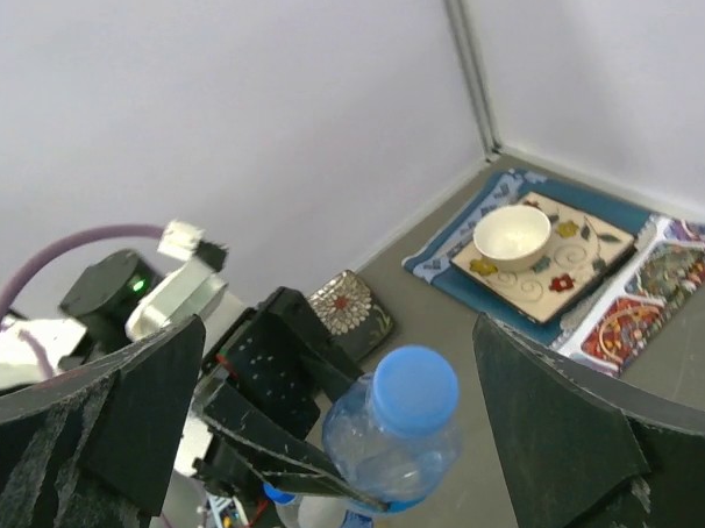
Q: Which of these is closer to the viewer: the spot at pixel (377, 384) or the spot at pixel (34, 219)? Answer in JSON.
A: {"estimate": "spot at pixel (377, 384)"}
Q: Which of these is closer to the viewer: the spot at pixel (261, 128) or the spot at pixel (436, 180)? Answer in JSON.
A: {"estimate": "spot at pixel (261, 128)"}
Q: Which of these is closer to the viewer: the spot at pixel (134, 325) or the spot at pixel (293, 132)? Answer in JSON.
A: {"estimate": "spot at pixel (134, 325)"}
Q: Estimate depth: the spot at pixel (31, 193). Give it in inches. Answer in JSON.
A: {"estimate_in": 25.0}
Q: need distance the spot at pixel (436, 180) to the spot at pixel (31, 193)
Give it in inches. Answer in JSON.
A: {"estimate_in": 29.2}
Q: What's the distance between the spot at pixel (377, 384) and the spot at pixel (293, 132) in inches? Answer in JSON.
A: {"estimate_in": 27.0}
